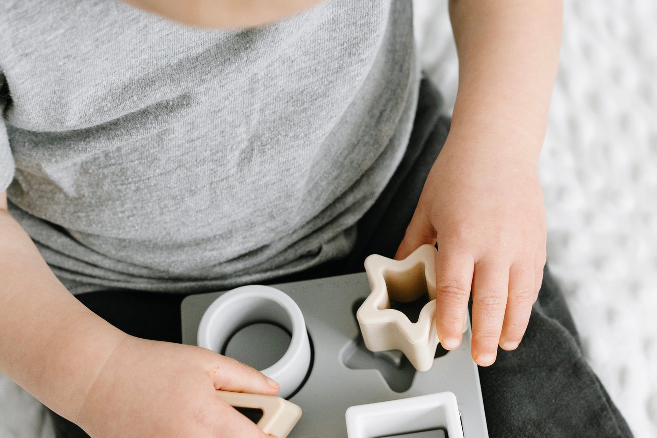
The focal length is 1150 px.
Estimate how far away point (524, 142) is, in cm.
54.5
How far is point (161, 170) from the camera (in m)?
0.53
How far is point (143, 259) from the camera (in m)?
0.57
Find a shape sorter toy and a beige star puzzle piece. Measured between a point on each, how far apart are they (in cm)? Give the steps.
Shape sorter toy: pixel (349, 430), depth ≈ 47.7 cm
Beige star puzzle piece: pixel (401, 290), depth ≈ 51.6 cm
Offset in the image plane ≈ 6.4 cm
Depth offset = 51.6 - 47.7 = 3.9 cm
Distance = √(offset in the image plane² + depth offset²) = √(6.4² + 3.9²) = 7.5 cm
